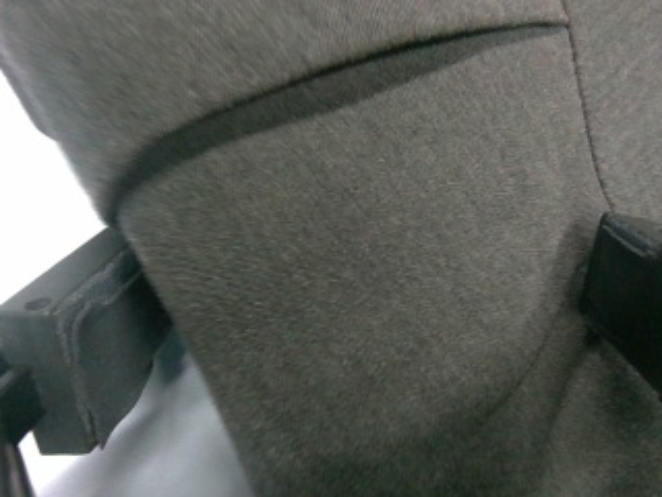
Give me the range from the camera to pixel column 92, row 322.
6.6 centimetres

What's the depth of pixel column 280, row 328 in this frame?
6.6 centimetres

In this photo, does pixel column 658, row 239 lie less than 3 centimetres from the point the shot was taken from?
nope

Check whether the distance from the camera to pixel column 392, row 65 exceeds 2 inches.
yep

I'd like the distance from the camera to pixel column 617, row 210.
8.8 centimetres

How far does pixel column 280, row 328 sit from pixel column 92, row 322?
2.7 centimetres

